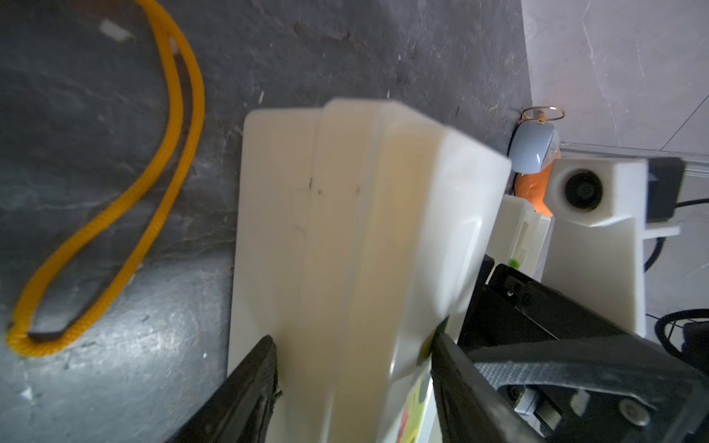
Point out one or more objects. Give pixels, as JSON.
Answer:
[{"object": "yellow cord", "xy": [123, 205]}, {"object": "dispenser", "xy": [356, 230]}]

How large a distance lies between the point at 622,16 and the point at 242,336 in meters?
0.543

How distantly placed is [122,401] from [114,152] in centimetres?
9.1

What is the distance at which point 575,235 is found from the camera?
13.8cm

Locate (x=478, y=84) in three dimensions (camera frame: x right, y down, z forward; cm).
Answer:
(13.5, -12.9, 26.8)

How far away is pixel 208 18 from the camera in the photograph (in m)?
0.087

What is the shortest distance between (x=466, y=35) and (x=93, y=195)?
0.901 feet

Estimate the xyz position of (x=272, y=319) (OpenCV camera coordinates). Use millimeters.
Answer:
(-29, 36, 90)

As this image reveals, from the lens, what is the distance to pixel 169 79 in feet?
0.272

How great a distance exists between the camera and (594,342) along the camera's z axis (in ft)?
0.313

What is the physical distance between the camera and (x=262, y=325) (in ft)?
0.310

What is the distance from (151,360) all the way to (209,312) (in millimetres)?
25

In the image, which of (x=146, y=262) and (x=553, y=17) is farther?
(x=553, y=17)

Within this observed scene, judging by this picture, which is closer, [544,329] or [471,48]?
[544,329]

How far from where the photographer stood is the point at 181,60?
0.084m

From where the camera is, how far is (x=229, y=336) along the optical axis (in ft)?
0.390

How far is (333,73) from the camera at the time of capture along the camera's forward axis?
13.0 cm

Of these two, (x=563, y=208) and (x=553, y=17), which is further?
(x=553, y=17)
